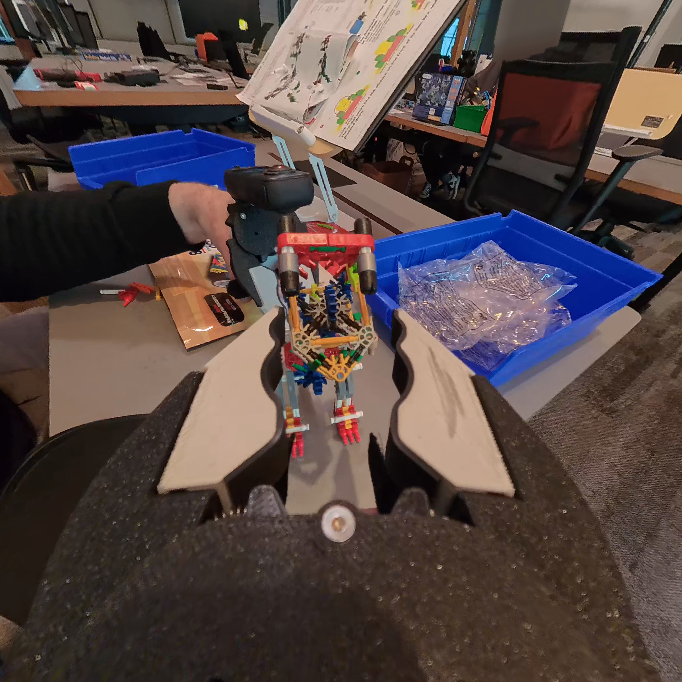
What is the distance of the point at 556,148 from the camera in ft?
3.59

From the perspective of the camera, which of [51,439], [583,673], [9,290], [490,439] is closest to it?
[583,673]

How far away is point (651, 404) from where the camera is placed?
1227 millimetres

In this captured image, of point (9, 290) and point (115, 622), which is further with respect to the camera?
point (9, 290)

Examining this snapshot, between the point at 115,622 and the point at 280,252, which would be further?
the point at 280,252

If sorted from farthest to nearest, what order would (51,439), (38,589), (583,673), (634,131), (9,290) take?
1. (634,131)
2. (9,290)
3. (51,439)
4. (38,589)
5. (583,673)

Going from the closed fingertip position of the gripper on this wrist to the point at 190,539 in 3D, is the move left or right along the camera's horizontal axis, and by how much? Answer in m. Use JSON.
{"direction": "left", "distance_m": 0.026}

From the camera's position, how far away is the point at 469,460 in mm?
67

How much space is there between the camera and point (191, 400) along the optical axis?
0.268 ft

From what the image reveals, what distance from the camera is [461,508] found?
61 mm

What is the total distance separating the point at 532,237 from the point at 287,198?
41.3 centimetres

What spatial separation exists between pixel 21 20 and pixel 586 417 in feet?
19.57

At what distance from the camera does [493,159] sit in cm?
133.8

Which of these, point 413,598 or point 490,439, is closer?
point 413,598

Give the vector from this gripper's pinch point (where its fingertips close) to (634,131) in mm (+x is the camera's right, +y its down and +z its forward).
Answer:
(1369, -960, 1182)

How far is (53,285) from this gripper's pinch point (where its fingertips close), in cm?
39.9

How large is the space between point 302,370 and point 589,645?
0.16 meters

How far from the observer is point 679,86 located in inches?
49.03

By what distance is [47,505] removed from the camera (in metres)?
0.15

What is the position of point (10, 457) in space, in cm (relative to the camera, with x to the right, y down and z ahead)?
(-37.9, 13.4, 32.8)

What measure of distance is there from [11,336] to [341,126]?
0.62m

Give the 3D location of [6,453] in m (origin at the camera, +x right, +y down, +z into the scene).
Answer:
(-0.382, 0.129, 0.327)

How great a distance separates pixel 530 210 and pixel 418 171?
2.14 m

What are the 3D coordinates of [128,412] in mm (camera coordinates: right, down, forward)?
(-215, 72, 289)

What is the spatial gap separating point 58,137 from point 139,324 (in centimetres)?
263.6

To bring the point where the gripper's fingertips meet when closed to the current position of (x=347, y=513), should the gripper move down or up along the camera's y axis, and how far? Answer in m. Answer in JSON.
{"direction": "down", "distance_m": 0.047}

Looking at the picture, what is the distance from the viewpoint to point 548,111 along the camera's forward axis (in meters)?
1.05
